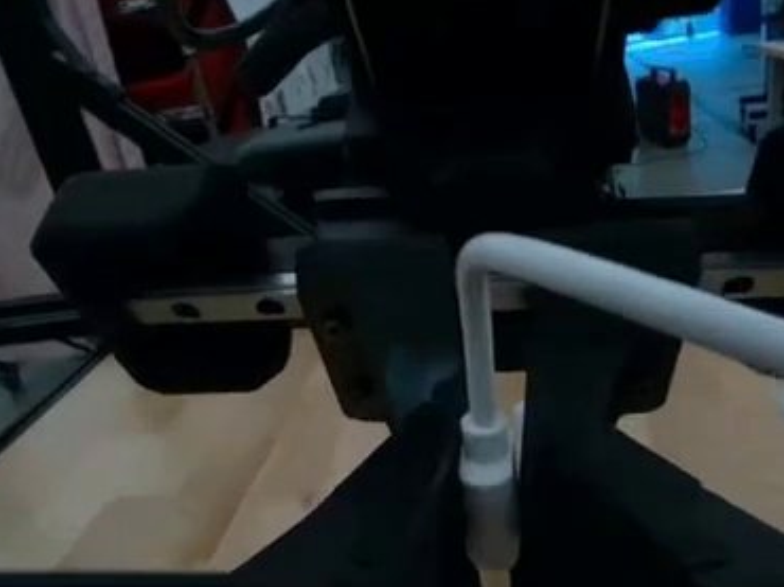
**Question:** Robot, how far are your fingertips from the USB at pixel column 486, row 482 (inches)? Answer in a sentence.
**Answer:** From the end effector fingertips to the USB at pixel column 486, row 482 it is 0.7 in.

